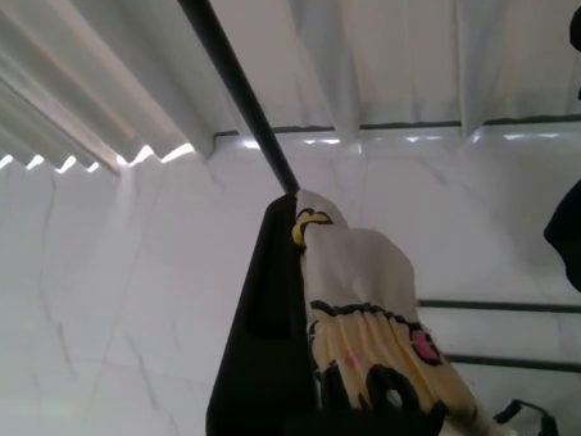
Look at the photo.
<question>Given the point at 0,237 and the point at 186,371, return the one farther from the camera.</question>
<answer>point at 0,237</answer>
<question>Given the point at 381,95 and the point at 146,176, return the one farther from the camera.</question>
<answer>point at 146,176</answer>
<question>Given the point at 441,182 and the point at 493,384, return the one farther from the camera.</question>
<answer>point at 441,182</answer>
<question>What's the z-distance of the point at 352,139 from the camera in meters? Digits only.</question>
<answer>1.44</answer>
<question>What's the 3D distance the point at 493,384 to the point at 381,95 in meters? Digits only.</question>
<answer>0.88</answer>
